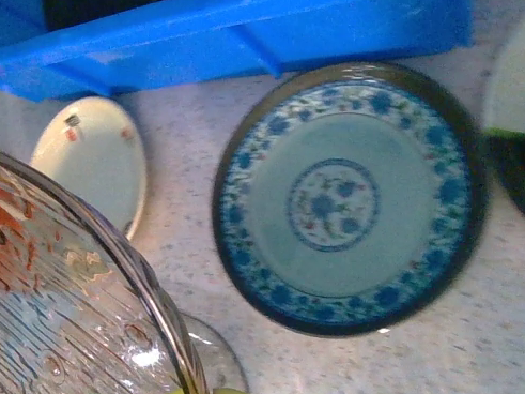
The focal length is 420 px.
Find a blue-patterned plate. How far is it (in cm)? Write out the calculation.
Location: (350, 195)
Edges: (214, 228), (482, 169)
Span in pixels = sqrt((482 - 214)**2 + (228 - 169)**2) = 274 px
Real span ~ 14.7 cm
Distance = focal length * real span / span in pixels = 420 * 14.7 / 274 = 22.5 cm
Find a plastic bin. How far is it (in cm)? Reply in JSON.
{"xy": [191, 21], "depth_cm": 19.0}
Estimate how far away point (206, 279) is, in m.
0.293
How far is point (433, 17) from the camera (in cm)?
17.8
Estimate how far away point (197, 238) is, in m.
0.299
